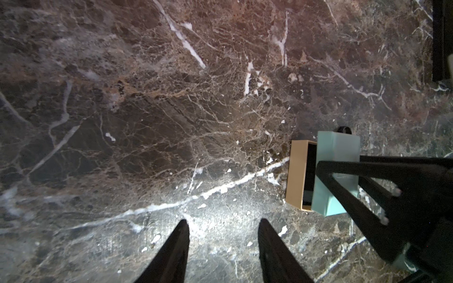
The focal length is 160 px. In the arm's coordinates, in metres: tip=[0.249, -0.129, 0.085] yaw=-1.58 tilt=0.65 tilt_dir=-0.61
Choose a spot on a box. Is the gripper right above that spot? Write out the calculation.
Box: at (302, 153)
Going straight down, the gripper lands at: (194, 194)
Offset right in the picture ≈ 0.128 m
Offset up in the picture ≈ 0.036 m
Picture right, in the arm's axes = (cos(yaw), sin(yaw)) = (cos(-1.58), sin(-1.58)) = (-0.009, -1.000)
Picture up, in the arm's axes = (-sin(yaw), cos(yaw)) = (1.000, -0.009)
Move = offset right × picture right + offset up × picture up = 0.128 × (-0.009, -1.000) + 0.036 × (1.000, -0.009) = (0.035, -0.128) m
Goal = tip + move = (0.249, -0.129) + (0.035, -0.128) = (0.284, -0.257) m
Distance to move = √(0.035² + (-0.128)²) = 0.133 m
Lined up (within 0.02 m)? 0.133 ≥ 0.02, so no
